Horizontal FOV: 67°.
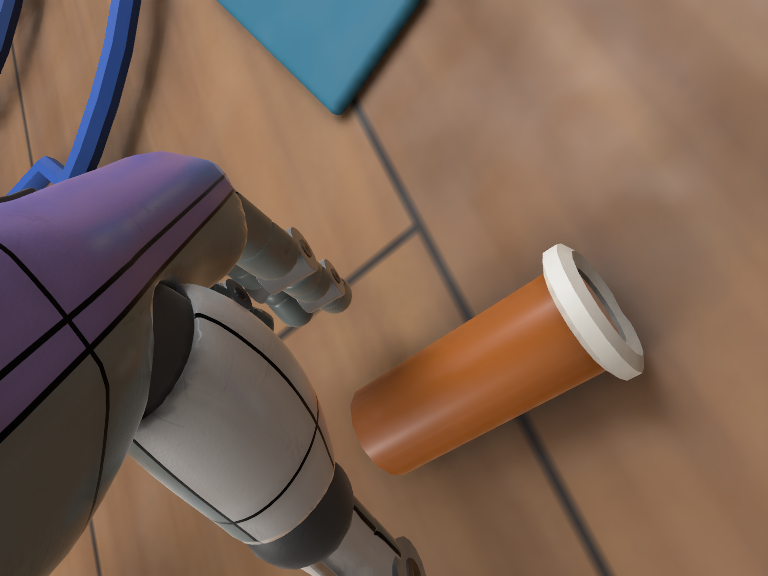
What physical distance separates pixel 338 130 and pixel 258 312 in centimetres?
11.0

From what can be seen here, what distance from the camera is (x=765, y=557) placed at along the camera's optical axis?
16.0cm

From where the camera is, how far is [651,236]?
0.625 ft

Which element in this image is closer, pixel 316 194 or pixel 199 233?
pixel 199 233

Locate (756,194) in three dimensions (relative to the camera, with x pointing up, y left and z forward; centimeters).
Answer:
(2.8, -11.3, 17.5)

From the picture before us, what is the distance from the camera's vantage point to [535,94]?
0.732 ft

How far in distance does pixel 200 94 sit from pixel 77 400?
0.330m

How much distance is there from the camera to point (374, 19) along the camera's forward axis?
26.7cm

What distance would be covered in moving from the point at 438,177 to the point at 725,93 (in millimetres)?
106

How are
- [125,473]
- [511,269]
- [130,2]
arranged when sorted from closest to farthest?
[511,269], [125,473], [130,2]

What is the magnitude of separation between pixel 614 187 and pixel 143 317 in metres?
0.171

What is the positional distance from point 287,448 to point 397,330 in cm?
15.0

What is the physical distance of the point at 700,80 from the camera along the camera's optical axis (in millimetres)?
189

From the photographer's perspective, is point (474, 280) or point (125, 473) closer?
point (474, 280)

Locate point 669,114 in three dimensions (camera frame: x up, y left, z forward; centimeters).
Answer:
(5.8, -9.6, 19.3)

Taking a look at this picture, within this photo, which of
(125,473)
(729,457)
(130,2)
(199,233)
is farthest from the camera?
(130,2)

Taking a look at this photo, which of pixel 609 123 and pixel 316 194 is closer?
pixel 609 123

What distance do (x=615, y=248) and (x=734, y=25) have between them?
80 millimetres

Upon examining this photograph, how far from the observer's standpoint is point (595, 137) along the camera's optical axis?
0.678 ft

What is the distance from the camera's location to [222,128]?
0.337 metres

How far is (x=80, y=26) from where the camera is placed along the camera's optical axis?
470 millimetres

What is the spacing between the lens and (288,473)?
0.317 ft

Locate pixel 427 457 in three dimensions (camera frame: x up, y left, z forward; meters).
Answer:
(-0.059, -0.015, 0.201)
